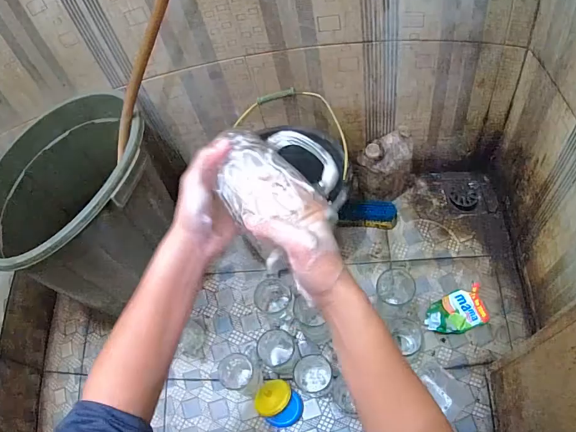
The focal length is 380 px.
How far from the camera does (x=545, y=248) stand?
0.638 metres

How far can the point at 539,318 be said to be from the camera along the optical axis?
657mm

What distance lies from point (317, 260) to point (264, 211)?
0.213 feet

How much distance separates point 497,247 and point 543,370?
44.9 cm

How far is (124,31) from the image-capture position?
0.610m

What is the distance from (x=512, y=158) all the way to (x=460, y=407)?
1.862 feet

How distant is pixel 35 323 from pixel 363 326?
942 mm

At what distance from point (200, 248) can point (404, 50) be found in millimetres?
558

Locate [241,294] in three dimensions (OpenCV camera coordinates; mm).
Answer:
(-104, 175, 846)

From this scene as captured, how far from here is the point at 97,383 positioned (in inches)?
12.32

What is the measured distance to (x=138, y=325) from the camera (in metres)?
0.330

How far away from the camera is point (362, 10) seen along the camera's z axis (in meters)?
0.596

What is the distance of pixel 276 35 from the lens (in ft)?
2.124

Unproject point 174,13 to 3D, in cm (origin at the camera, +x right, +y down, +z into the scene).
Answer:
(-19.8, -36.9, 59.6)

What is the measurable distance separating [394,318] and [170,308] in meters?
0.496

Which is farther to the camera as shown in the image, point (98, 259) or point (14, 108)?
point (14, 108)

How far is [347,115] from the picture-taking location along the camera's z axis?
81.6 cm

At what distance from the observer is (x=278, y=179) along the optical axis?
0.329 meters

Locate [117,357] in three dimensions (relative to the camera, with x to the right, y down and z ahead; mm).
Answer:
(-165, 130, 323)
